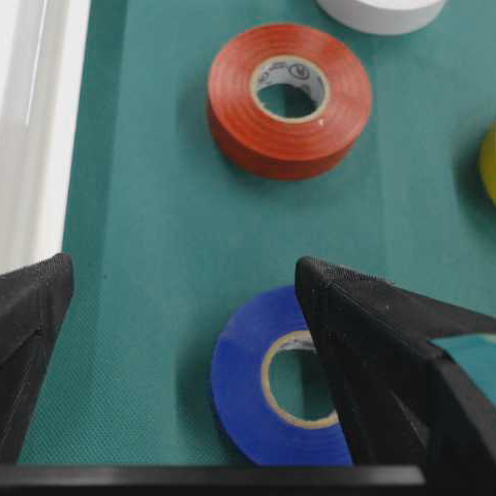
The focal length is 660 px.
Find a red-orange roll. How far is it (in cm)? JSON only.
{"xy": [276, 147], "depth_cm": 28.5}
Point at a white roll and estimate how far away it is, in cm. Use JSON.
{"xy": [368, 16], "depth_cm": 32.4}
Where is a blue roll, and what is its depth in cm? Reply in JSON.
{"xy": [269, 324], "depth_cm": 25.5}
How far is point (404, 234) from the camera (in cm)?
29.2
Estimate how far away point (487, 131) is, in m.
0.315
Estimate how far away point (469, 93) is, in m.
0.324
